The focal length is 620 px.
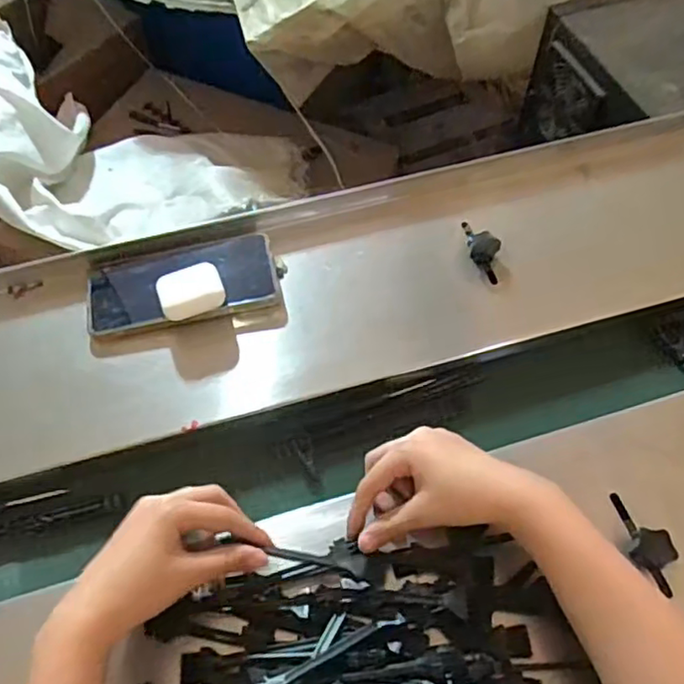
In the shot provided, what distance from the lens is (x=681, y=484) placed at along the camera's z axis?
46.4cm

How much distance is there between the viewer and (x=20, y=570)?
46.4 centimetres

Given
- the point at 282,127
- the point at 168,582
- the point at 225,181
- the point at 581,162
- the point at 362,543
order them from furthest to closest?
the point at 282,127 > the point at 225,181 > the point at 581,162 > the point at 362,543 > the point at 168,582

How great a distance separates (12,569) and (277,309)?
28.3 centimetres

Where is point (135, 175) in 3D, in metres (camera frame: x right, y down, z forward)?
(-0.357, -0.289, 1.076)

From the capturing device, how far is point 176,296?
1.691 ft

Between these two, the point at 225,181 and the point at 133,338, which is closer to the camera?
the point at 133,338

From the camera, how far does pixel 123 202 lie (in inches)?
40.05

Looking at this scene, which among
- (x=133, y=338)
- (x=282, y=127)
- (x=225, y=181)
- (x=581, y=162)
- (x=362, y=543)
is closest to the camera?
(x=362, y=543)

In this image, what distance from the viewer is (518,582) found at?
1.340ft

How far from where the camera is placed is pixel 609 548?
36.2cm

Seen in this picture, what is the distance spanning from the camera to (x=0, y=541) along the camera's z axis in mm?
466

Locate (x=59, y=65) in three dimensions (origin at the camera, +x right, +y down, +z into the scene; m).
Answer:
(-0.572, -0.559, 1.258)

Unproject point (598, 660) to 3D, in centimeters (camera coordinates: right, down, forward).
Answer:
(14.6, 18.1, 35.4)

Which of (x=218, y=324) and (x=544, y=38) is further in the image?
(x=544, y=38)

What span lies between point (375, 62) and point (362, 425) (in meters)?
1.01

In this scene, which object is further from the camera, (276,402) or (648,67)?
(648,67)

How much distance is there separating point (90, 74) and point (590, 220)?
1.09m

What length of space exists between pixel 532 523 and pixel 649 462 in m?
0.16

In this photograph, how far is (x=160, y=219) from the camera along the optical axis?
1032 millimetres

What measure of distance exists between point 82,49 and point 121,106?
0.16 metres

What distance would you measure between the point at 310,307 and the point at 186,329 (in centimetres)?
10.6

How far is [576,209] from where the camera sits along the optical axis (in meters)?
0.59
